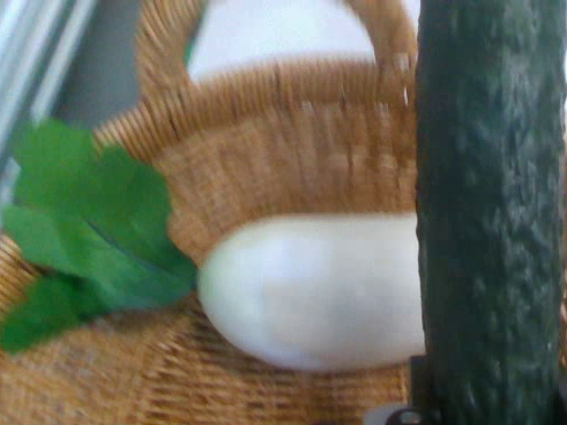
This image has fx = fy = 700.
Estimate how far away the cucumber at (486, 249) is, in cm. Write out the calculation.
Actual size ≈ 2.8 cm
Endpoints: (420, 249), (564, 250)
Size in the image = √((564 - 420)² + (250 - 249)²) = 144 px
Depth = focal length × actual size / size in the image = 700 × 2.8 / 144 = 13.6 cm
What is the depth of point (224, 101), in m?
0.289
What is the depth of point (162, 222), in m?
0.285
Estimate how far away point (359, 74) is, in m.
0.277
